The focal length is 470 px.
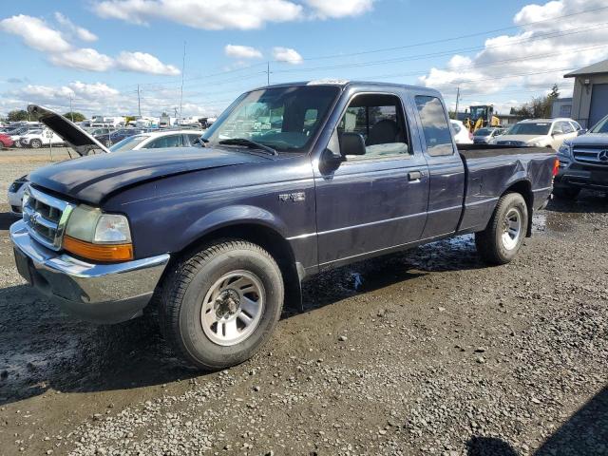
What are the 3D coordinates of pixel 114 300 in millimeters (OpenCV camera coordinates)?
(-1134, 435, 2834)

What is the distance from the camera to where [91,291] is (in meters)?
2.76

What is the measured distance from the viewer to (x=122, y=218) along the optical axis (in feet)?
9.18

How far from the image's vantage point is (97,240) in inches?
110

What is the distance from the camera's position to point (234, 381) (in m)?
3.21

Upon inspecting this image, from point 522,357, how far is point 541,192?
3235 mm

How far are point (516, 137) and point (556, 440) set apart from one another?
15917 millimetres

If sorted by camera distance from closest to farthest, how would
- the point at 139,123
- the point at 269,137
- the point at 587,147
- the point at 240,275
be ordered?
the point at 240,275 < the point at 269,137 < the point at 587,147 < the point at 139,123

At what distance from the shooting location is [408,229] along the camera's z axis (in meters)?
4.39

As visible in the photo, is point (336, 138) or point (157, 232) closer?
point (157, 232)

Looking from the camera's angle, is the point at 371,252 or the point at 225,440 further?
the point at 371,252

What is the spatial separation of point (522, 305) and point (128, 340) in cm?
358

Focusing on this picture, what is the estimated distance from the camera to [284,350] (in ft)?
11.9

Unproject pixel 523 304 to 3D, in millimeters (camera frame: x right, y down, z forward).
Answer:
(2121, 738, 4570)

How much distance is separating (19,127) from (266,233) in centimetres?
4886

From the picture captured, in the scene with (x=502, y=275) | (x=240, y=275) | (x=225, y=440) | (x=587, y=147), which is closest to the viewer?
(x=225, y=440)

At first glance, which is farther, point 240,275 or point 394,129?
point 394,129

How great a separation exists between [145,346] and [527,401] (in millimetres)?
2723

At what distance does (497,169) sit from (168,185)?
12.5 feet

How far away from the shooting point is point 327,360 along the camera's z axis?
3.47 metres

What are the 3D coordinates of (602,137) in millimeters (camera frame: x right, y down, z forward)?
(6143, -1865, 9742)

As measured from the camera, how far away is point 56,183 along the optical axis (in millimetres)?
3166

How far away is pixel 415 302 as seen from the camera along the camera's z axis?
460cm
